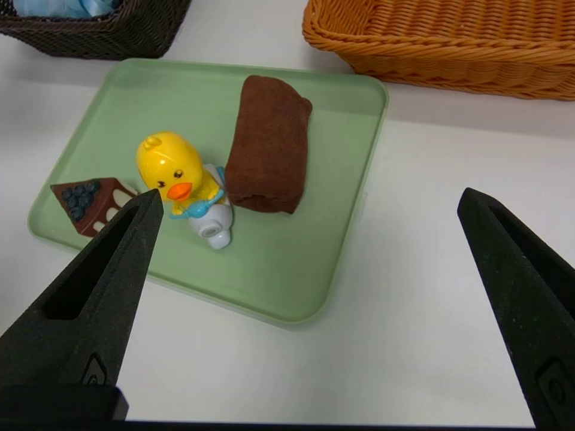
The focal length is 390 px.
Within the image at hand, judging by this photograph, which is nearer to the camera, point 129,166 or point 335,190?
point 335,190

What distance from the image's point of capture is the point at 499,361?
0.292 meters

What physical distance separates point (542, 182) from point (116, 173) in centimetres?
44.4

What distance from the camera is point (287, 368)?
0.327m

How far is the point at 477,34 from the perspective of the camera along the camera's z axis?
0.404 m

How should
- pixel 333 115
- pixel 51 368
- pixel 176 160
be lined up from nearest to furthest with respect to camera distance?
pixel 51 368
pixel 176 160
pixel 333 115

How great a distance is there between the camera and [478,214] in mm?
108

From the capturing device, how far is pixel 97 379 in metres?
0.074

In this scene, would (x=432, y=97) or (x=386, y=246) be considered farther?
(x=432, y=97)

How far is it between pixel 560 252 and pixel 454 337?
10.9cm

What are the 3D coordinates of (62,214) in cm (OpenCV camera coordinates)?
(-27.2, -0.1, 45.9)

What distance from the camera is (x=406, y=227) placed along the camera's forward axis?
0.351m

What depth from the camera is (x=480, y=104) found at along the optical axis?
383 millimetres

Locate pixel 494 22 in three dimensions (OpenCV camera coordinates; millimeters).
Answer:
(212, -199, 404)

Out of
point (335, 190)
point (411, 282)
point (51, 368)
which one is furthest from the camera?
point (335, 190)

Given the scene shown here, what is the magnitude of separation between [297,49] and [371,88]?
0.377ft

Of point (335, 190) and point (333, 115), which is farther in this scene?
point (333, 115)

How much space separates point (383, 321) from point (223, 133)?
266 mm

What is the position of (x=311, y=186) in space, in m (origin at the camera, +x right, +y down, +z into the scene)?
(0.023, -0.029, 0.389)

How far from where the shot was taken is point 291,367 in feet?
1.070

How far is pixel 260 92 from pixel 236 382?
260mm

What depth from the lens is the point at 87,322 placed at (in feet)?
0.233

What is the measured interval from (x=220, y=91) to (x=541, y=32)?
1.126ft
